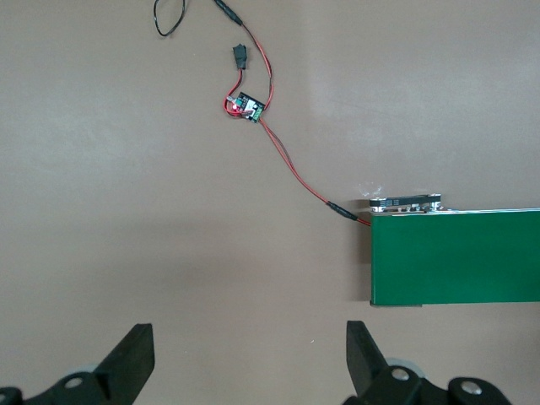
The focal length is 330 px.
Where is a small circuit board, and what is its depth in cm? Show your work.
Pixel: (245, 103)
Edges: (234, 100), (260, 114)
Span in the image = √((260 − 234)² + (114 − 100)²) = 30 px
Physical span ≈ 5.0 cm
Depth = focal length × physical span ÷ span in the image = 330 × 5.0 ÷ 30 = 55.0 cm
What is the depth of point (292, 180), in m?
0.584
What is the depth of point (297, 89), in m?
0.562
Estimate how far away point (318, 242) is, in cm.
59.6
